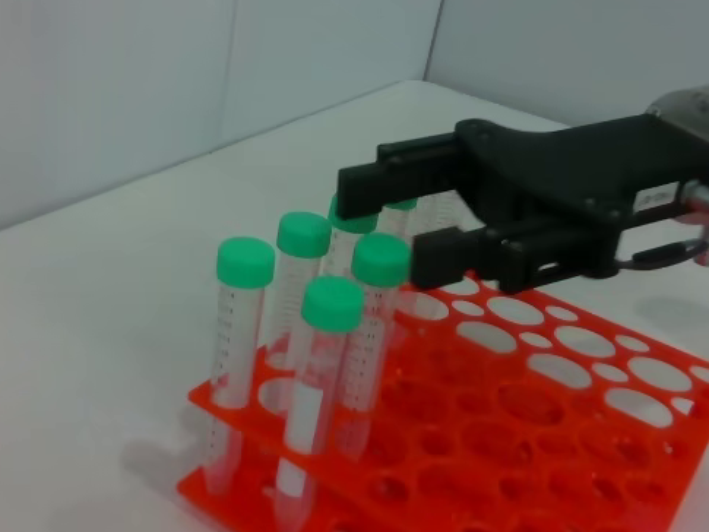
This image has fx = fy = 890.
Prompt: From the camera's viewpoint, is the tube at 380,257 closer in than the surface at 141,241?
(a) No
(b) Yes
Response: b

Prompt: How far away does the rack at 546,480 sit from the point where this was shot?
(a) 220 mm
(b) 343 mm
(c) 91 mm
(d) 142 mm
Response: b

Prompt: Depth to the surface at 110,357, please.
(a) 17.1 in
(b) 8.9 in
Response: a

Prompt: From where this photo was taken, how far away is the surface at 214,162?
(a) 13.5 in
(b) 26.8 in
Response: b

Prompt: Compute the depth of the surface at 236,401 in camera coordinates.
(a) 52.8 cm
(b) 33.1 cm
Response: b

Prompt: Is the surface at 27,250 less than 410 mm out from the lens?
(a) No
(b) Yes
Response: a

